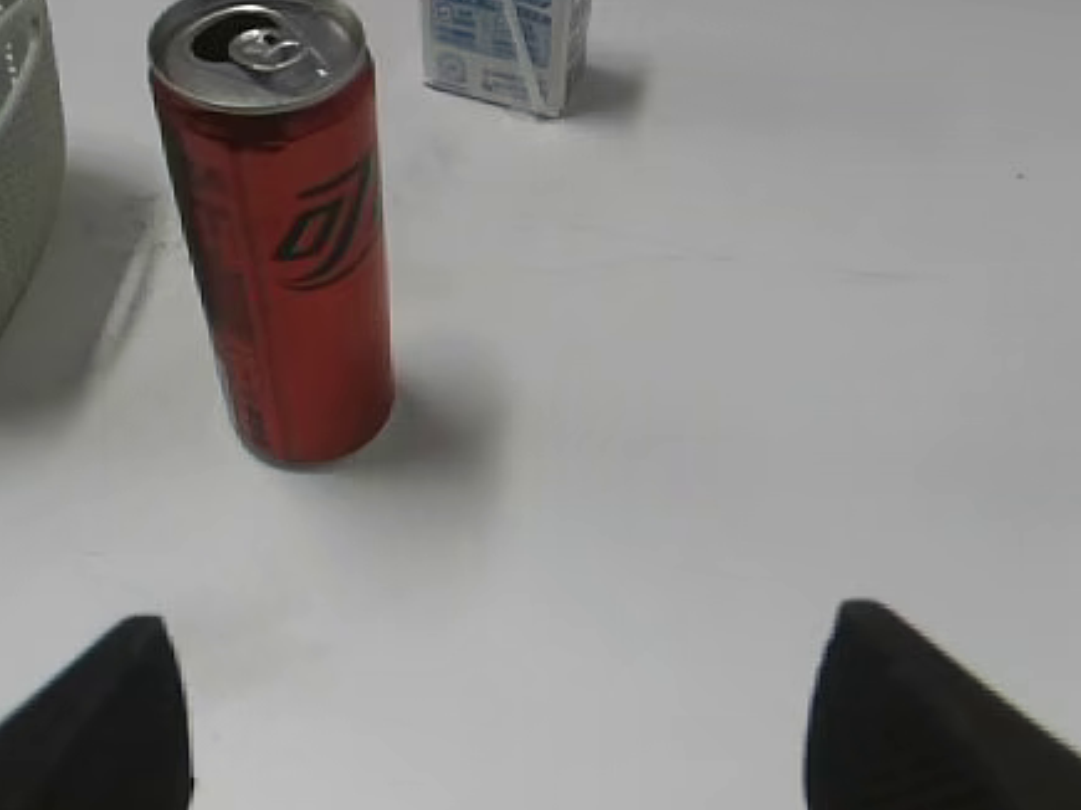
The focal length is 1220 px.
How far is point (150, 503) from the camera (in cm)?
37.0
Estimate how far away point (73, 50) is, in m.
0.525
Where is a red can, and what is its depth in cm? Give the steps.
Pixel: (259, 65)
Opposite edges: (187, 240), (380, 202)
Size in pixels = √((380 − 187)² + (240 − 202)²) = 197 px
Physical size ≈ 5.1 cm
Depth = focal length × physical size / size in pixels = 1220 × 5.1 / 197 = 31.6 cm
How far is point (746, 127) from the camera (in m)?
0.484
